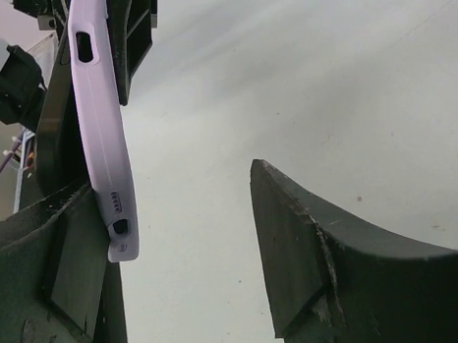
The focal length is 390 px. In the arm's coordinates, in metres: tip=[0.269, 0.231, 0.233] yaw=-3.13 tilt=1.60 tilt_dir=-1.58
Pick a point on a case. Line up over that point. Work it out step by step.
Case: at (95, 101)
Going straight down, the gripper lands at: (316, 306)
Offset right in the picture ≈ -0.006 m
Offset up in the picture ≈ -0.003 m
Picture right, in the arm's axes = (cos(yaw), sin(yaw)) = (cos(-3.13), sin(-3.13)) = (-1.000, -0.012)
Picture up, in the arm's axes = (-sin(yaw), cos(yaw)) = (0.012, -1.000)
Move = offset right × picture right + offset up × picture up = -0.006 × (-1.000, -0.012) + (-0.003) × (0.012, -1.000) = (0.006, 0.003) m
New position = tip + move = (0.269, 0.231) + (0.006, 0.003) = (0.275, 0.234) m
Length of the move = √(0.006² + 0.003²) = 0.007 m
Lined up to begin with (within 0.02 m)? 0.007 < 0.02, so yes
